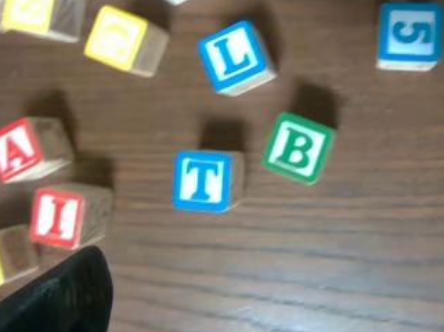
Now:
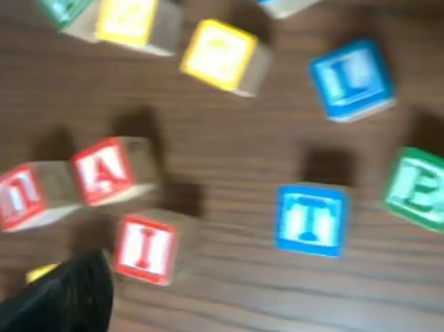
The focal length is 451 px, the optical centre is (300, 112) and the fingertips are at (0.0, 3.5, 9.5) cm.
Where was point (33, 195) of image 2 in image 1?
out of view
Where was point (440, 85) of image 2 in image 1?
[318, 58]
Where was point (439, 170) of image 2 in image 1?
[308, 131]
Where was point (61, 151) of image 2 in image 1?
out of view
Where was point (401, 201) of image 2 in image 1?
[280, 160]
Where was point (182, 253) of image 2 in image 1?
[92, 220]
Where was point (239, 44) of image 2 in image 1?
[133, 29]
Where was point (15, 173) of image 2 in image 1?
out of view
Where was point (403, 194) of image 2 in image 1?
[279, 154]
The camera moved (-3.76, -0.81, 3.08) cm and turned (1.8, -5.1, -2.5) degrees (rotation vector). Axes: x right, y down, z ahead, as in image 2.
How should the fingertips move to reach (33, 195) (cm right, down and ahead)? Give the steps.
In image 1: out of view, so can't triangulate
Depth ≈ 24.6 cm
Right of the camera ≈ -14.7 cm
Down from the camera ≈ 4.6 cm
From the fingertips = (right, down, depth) - fingertips = (-14.7, 4.6, 24.6) - (0.0, 3.5, 9.5) = (-14.7, 1.1, 15.1) cm
Between the fingers? no
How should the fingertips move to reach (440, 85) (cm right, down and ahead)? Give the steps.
In image 1: (318, 58)
Lens distortion: small
With the camera's turn undone = (318, 58) rotated by (-1.8, 5.1, 2.5) degrees = (360, 74)
Parallax in x = 360 - 440 = -80 px
Pixels from centre = 360 - 300 = 60 px
Depth = (focal length × move right - pixels from centre × move ahead) / parallax = (451 × (-3.76) - 60 × 3.08) / (-80) = (-1695.76 - 184.8) / (-80) = -1880.56 / (-80) = 23.5 cm
Right of the camera = (x - centre x) × depth / focal length = (440 - 300) × 23.5 / 451 = 7.3 cm
Down from the camera = (y - centre y) × depth / focal length = (85 - 112) × 23.5 / 451 = -1.4 cm
From the fingertips = (right, down, depth) - fingertips = (7.3, -1.4, 23.5) - (0.0, 3.5, 9.5) = (7.3, -4.9, 14.0) cm
Between the fingers? no
